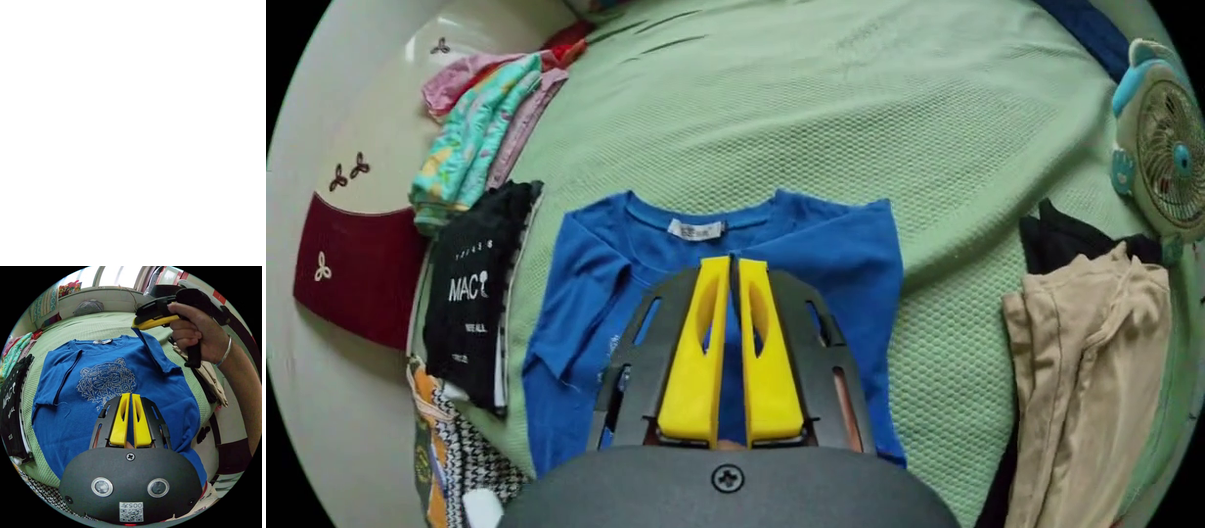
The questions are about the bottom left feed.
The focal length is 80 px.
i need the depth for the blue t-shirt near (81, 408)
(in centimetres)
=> Looks like 14.5cm.
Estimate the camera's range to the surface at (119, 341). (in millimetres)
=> Looks like 260mm.
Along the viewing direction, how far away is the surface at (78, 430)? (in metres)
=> The camera is 0.128m from the surface at (78, 430).
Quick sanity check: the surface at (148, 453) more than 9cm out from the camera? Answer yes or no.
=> No.
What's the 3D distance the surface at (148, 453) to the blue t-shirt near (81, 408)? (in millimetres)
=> Best guess: 157mm.
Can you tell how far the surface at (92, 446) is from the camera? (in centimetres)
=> That's 5.8cm.
